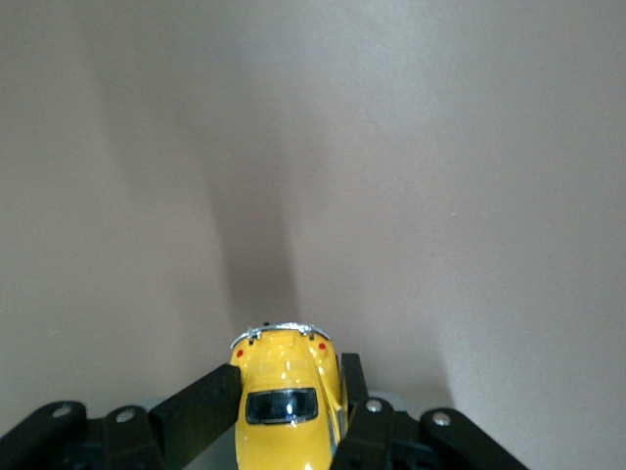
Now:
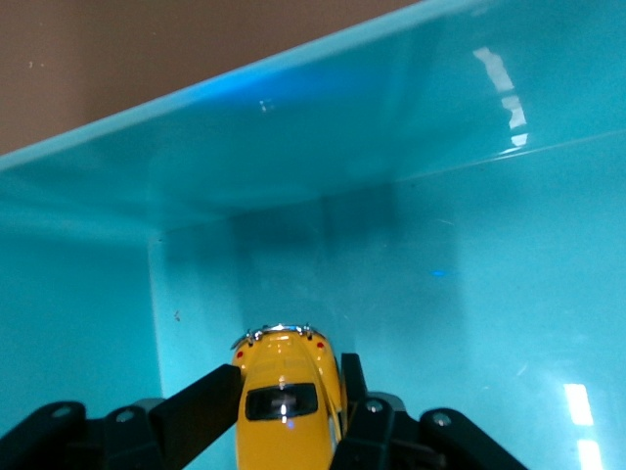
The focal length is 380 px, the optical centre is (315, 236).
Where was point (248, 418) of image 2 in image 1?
moved
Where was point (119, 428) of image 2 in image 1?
on the gripper
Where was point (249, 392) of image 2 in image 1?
moved
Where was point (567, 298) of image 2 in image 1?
out of view
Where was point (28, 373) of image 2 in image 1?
out of view
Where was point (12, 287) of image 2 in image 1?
out of view
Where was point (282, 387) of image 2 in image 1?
moved
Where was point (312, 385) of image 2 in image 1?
moved
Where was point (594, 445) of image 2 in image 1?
out of view
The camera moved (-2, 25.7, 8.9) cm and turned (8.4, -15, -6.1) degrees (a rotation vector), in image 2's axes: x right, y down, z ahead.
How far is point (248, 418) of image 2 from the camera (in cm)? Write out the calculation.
In image 1: it moved, so can't triangulate
Depth ≈ 13.1 cm
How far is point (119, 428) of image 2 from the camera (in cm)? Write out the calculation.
In image 1: it moves with the camera, so can't triangulate
Depth ≈ 10.3 cm
